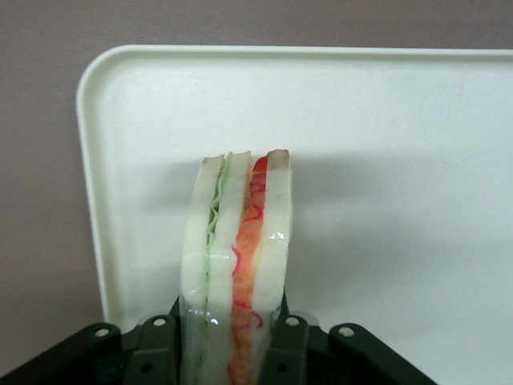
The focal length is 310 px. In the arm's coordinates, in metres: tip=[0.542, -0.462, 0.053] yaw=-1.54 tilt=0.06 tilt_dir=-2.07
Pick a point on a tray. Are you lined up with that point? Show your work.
Tray: pixel (385, 143)
Where the gripper would land: (235, 296)
Error right in the image ≈ 0.098 m
Error up in the image ≈ 0.076 m
Image right, in the arm's axes = (cos(yaw), sin(yaw)) = (cos(-1.54), sin(-1.54)) = (0.031, -1.000)
Image up, in the arm's axes = (-sin(yaw), cos(yaw)) = (1.000, 0.031)
Move = error right × image right + error up × image up = 0.098 × (0.031, -1.000) + 0.076 × (1.000, 0.031) = (0.079, -0.096) m
New position = tip + move = (0.542, -0.462) + (0.079, -0.096) = (0.621, -0.558) m
Length of the move = √(0.079² + (-0.096)²) = 0.124 m
Lined up (within 0.02 m)? 0.124 ≥ 0.02, so no
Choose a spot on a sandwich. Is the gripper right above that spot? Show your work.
Sandwich: pixel (236, 265)
Where the gripper would land: (235, 296)
Error right in the image ≈ 0.001 m
Error up in the image ≈ 0.031 m
Image right, in the arm's axes = (cos(yaw), sin(yaw)) = (cos(-1.54), sin(-1.54)) = (0.031, -1.000)
Image up, in the arm's axes = (-sin(yaw), cos(yaw)) = (1.000, 0.031)
Move = error right × image right + error up × image up = 0.001 × (0.031, -1.000) + 0.031 × (1.000, 0.031) = (0.031, 0.000) m
New position = tip + move = (0.542, -0.462) + (0.031, 0.000) = (0.573, -0.462) m
Length of the move = √(0.031² + 0.000²) = 0.031 m
Lined up (within 0.02 m)? 0.031 ≥ 0.02, so no
